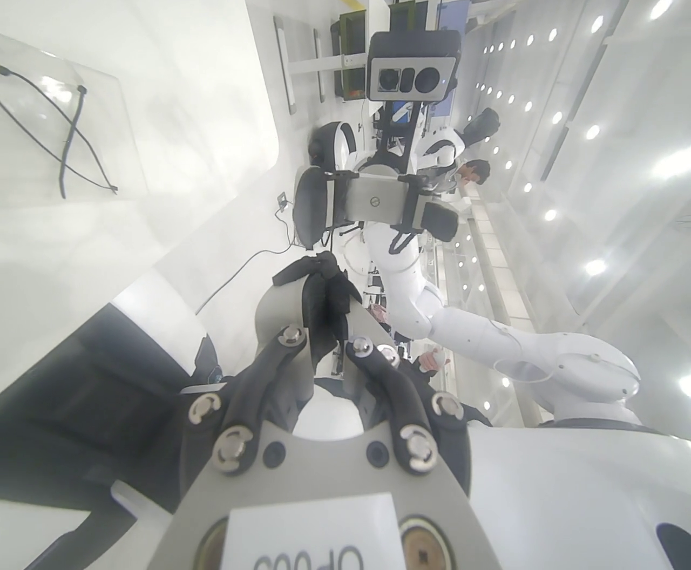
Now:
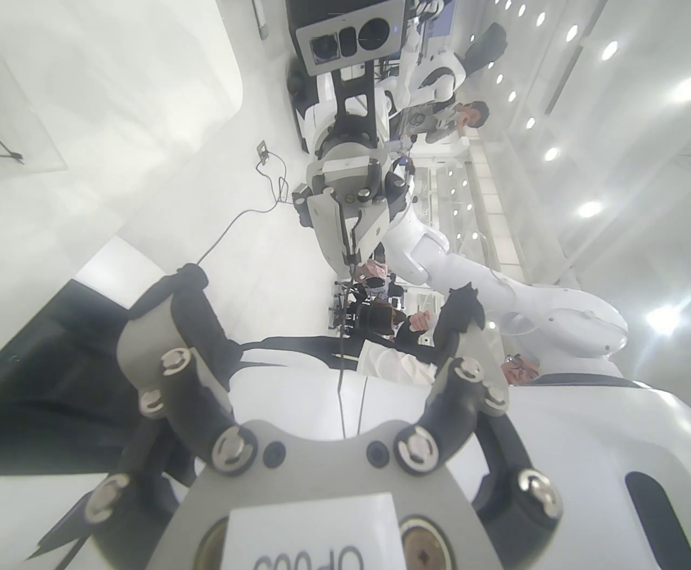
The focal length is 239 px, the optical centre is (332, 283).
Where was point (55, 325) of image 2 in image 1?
[77, 344]
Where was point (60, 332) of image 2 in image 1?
[80, 350]
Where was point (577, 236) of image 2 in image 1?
[586, 292]
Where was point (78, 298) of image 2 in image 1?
[107, 320]
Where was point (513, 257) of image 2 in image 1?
[522, 311]
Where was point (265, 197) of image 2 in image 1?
[280, 240]
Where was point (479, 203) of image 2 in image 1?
[483, 257]
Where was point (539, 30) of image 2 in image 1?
[528, 114]
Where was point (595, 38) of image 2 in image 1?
[579, 122]
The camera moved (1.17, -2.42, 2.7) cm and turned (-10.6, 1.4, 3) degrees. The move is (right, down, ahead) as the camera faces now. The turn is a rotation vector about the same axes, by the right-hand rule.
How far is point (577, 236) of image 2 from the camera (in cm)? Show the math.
Match in image 1: (586, 292)
Lens distortion: small
Without the rotation = (586, 292) rotated by (10.6, -1.4, -3) degrees = (577, 235)
Parallax in y = 235 − 236 = -1 px, too small to triangulate
Depth by eye ≈ 363.0 cm
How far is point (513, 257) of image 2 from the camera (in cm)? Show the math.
Match in image 1: (522, 311)
Lens distortion: small
Without the rotation = (522, 311) rotated by (10.6, -1.4, -3) degrees = (513, 257)
Parallax in x = 513 − 513 = 0 px, too small to triangulate
Depth by eye ≈ 458.8 cm
